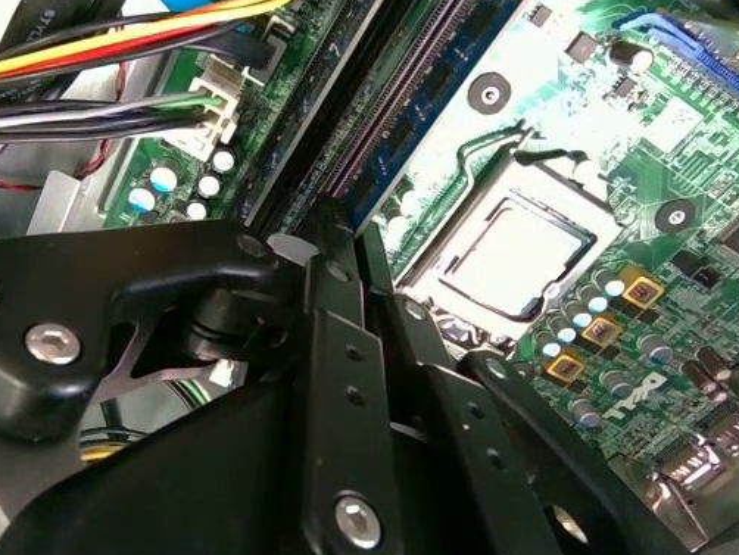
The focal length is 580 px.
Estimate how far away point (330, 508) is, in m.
0.065
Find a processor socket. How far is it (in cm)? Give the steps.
Pixel: (527, 231)
Opposite edges: (463, 319), (568, 179)
Size in the image = sqrt((568 - 463)^2 + (319 - 179)^2) = 175 px
Real size ≈ 5.5 cm
Distance = focal length * real size / size in the image = 580 * 5.5 / 175 = 18.2 cm
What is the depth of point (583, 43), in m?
0.155
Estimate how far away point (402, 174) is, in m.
0.159
